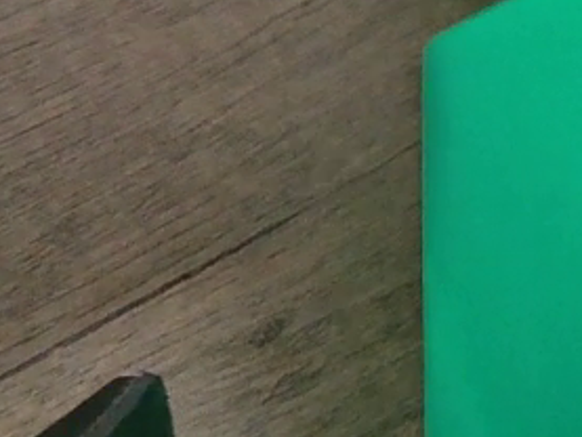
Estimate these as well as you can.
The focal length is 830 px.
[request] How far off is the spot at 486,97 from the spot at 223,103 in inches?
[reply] 1.7 in.
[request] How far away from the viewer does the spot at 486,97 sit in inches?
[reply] 4.2 in.
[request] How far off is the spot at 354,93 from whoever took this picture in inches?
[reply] 5.3 in.
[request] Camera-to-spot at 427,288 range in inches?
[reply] 5.2 in.
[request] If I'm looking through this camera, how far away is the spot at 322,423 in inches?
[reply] 5.4 in.
